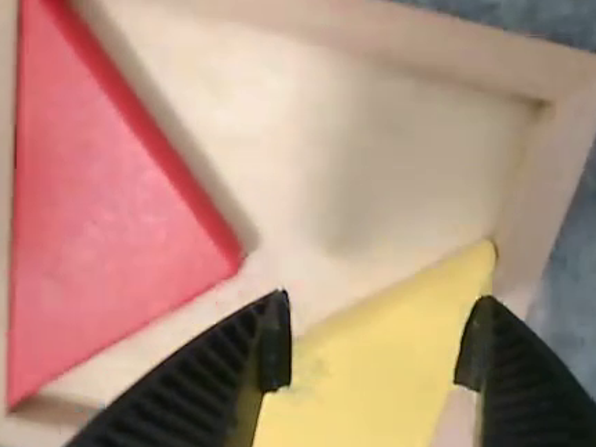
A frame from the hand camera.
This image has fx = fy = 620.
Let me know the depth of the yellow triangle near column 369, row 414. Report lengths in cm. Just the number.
15.5
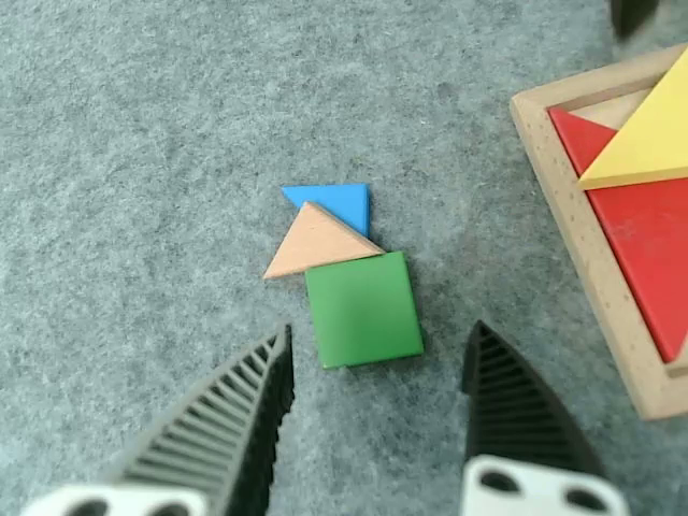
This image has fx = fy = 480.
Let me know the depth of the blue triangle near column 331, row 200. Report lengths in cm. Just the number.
16.7
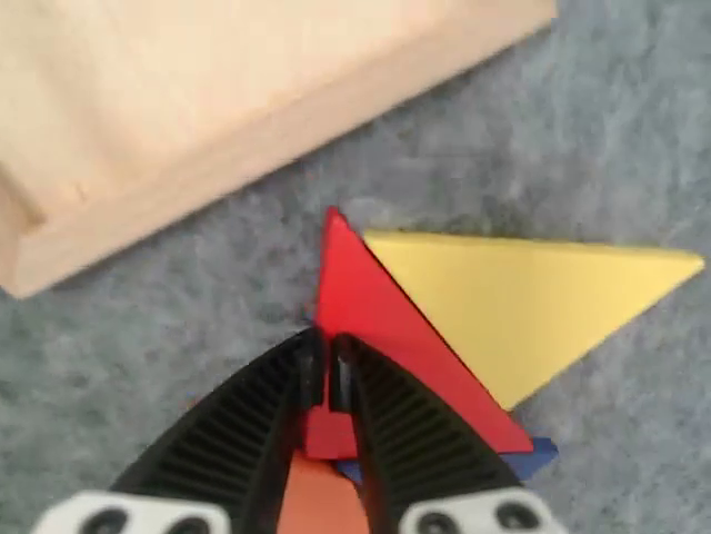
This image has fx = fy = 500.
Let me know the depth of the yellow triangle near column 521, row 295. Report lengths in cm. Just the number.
12.5
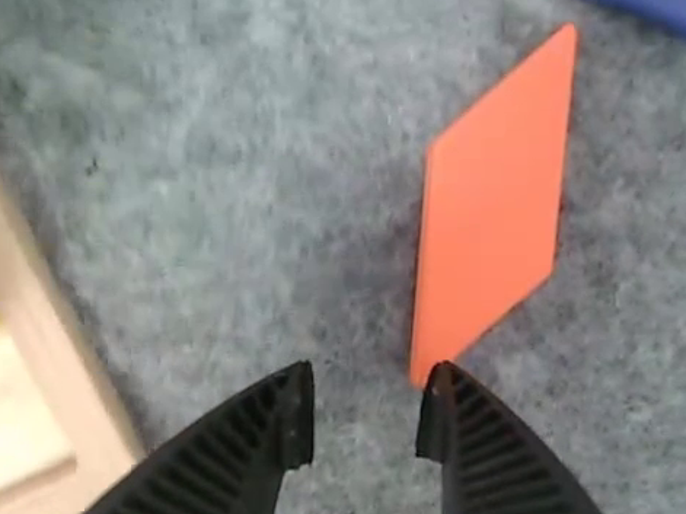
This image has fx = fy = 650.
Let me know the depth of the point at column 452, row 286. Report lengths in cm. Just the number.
12.9
